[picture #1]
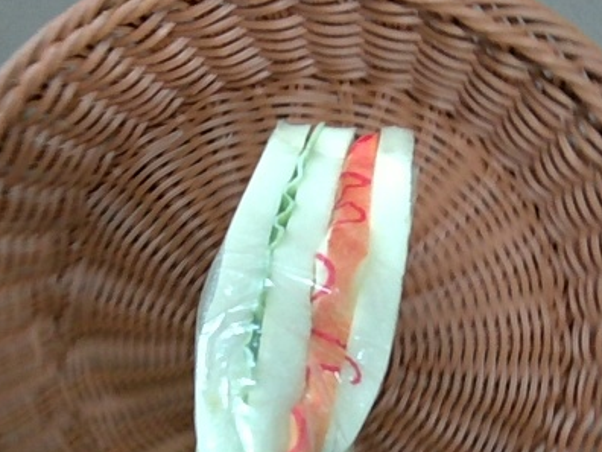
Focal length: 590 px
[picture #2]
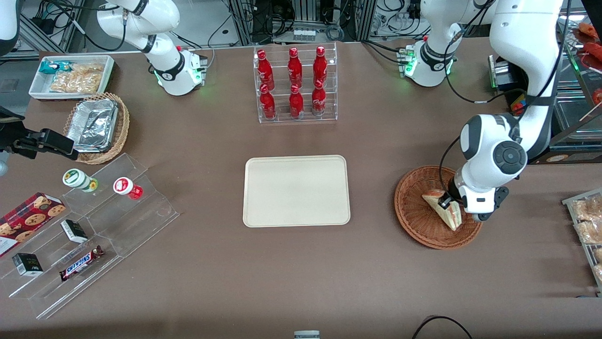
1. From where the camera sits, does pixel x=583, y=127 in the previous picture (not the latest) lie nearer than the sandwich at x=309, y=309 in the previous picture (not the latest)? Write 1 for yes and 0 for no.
0
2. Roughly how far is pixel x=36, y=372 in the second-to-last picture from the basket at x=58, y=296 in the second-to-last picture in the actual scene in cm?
About 3.4 cm
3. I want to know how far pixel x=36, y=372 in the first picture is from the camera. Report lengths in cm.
About 25.0 cm
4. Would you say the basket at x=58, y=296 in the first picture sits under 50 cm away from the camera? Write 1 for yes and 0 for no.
1
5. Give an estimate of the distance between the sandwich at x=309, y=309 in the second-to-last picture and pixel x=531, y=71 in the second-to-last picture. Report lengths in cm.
About 11.4 cm
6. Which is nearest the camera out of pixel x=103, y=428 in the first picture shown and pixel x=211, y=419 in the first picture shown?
Pixel x=211, y=419 in the first picture shown
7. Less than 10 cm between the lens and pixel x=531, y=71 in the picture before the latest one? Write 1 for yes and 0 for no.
0
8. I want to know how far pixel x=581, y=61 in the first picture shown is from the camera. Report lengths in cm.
About 18.9 cm
